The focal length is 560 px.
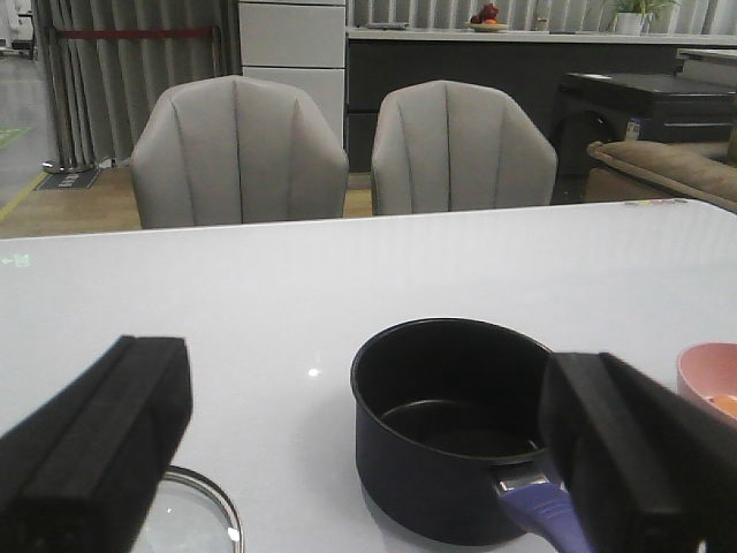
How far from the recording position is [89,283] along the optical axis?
2.357 feet

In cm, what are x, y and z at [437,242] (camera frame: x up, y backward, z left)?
(1.3, -88.2, -10.6)

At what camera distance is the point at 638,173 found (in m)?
1.729

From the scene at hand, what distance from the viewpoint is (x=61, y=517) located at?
0.068 m

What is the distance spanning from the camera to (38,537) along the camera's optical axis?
6.9 centimetres

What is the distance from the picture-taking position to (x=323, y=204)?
1.340 meters

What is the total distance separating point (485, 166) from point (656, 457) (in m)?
1.413

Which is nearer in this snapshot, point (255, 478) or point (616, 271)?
point (255, 478)

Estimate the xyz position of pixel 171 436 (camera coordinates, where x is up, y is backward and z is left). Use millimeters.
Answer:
(-31, -95, 33)

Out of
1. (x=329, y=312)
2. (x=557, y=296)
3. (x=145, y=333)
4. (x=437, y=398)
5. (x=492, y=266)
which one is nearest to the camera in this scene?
(x=437, y=398)

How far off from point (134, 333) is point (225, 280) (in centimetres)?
14.8

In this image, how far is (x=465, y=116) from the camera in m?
1.442

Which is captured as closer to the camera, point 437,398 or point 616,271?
point 437,398

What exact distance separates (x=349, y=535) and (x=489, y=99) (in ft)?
4.100

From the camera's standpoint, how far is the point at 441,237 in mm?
898

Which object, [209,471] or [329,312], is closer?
[209,471]

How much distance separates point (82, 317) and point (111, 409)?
2.087 feet

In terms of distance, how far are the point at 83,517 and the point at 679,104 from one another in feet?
7.201

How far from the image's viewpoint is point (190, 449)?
46.2cm

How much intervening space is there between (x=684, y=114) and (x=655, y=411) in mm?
2161

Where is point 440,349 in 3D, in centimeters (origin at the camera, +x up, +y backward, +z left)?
(-8.6, -49.5, -6.2)

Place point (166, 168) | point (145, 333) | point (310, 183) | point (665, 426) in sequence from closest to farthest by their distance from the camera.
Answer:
point (665, 426)
point (145, 333)
point (166, 168)
point (310, 183)

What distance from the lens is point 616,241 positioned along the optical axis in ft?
2.989
